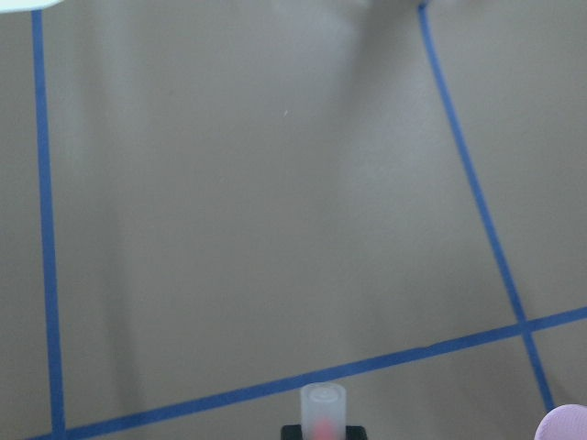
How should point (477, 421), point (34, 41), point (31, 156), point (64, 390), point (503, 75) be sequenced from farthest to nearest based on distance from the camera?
point (503, 75) → point (34, 41) → point (31, 156) → point (477, 421) → point (64, 390)

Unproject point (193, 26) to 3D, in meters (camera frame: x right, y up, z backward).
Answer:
(-0.104, 0.204, -0.443)

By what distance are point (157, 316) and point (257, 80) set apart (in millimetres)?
249

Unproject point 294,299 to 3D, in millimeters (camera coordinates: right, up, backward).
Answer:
(1, -69, -377)

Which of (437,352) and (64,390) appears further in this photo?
(437,352)

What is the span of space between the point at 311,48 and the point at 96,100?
222 mm

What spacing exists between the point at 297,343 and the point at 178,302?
4.26 inches

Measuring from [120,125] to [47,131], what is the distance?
66 millimetres

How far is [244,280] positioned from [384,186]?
16.3cm

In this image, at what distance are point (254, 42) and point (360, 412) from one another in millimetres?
371

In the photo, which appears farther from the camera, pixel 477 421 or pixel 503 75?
pixel 503 75

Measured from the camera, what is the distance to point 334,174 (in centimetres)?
41.3

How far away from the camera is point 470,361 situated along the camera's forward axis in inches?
14.80

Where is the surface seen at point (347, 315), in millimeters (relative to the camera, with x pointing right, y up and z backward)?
(47, -83, -377)

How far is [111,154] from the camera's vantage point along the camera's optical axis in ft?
1.30

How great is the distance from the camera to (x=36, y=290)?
35.8 centimetres

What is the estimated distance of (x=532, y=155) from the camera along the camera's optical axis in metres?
0.44

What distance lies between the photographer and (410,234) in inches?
15.90

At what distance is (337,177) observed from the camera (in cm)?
41.3

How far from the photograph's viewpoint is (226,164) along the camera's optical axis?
0.41 meters

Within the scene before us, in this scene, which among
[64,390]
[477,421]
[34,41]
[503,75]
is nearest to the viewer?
[64,390]

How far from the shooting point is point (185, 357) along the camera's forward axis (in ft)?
1.16
